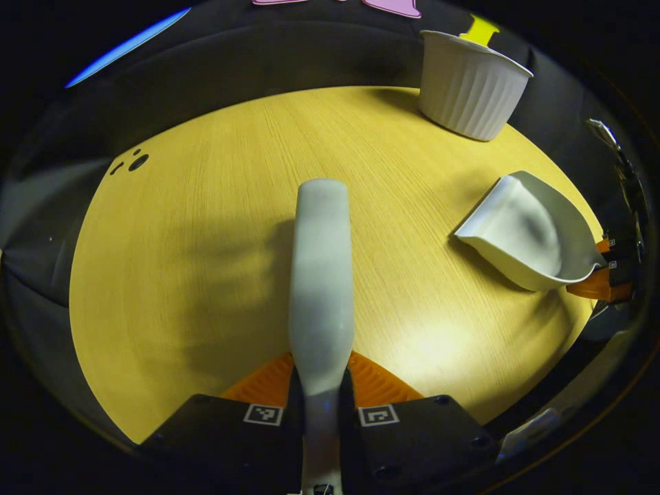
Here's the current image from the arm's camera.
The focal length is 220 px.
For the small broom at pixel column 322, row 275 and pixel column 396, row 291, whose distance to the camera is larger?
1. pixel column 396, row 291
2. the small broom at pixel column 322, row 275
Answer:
1. pixel column 396, row 291
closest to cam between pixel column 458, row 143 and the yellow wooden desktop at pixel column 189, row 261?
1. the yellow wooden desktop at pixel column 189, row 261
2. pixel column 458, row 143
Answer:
1. the yellow wooden desktop at pixel column 189, row 261
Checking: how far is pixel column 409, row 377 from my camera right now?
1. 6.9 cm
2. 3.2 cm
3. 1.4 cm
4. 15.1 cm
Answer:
4. 15.1 cm
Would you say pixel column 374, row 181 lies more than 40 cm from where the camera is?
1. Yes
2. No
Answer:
2. No
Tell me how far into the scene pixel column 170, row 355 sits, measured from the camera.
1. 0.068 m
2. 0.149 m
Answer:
2. 0.149 m
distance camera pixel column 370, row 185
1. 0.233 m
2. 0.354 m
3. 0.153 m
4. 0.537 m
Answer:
1. 0.233 m
